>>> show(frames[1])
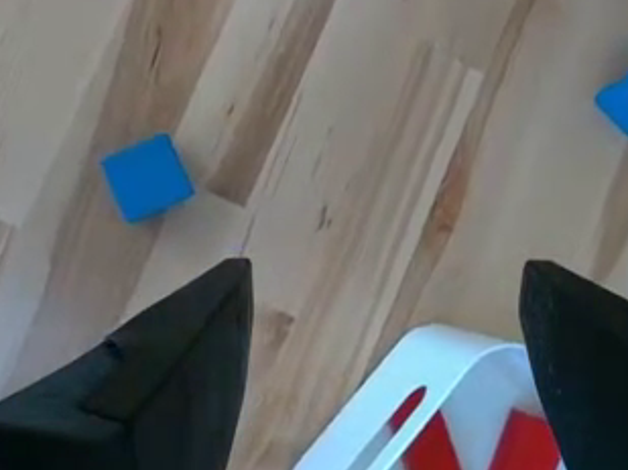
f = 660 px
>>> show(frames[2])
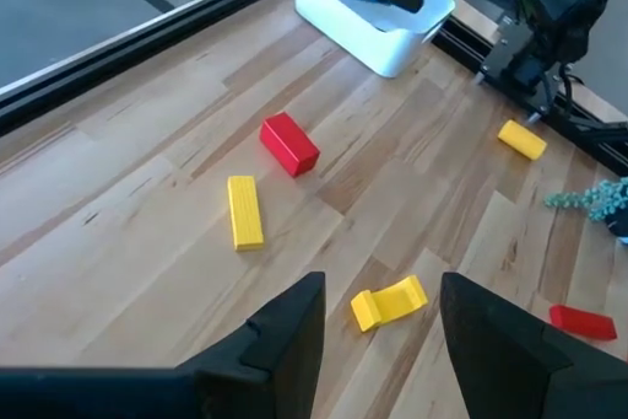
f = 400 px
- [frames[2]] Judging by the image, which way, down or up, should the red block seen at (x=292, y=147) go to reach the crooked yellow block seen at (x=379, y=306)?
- Down.
